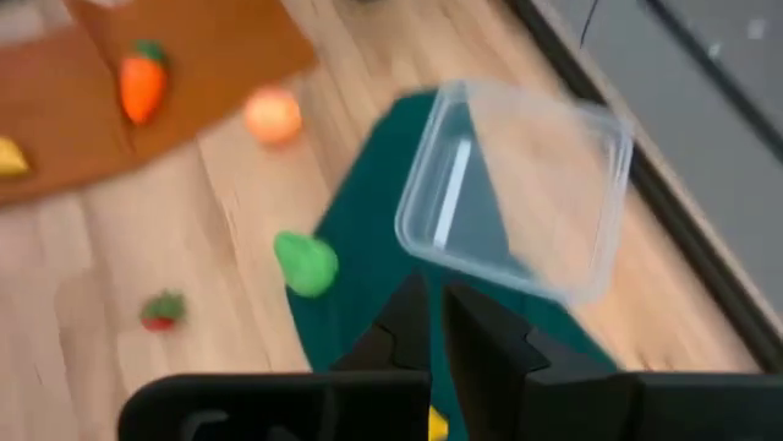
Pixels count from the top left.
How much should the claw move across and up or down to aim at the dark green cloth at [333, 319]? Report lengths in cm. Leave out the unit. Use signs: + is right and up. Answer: (-6.1, -15.1)
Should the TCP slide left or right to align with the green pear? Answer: left
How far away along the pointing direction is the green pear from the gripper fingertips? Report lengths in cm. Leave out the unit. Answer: 21.5
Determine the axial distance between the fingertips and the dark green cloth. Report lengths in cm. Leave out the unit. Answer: 21.1
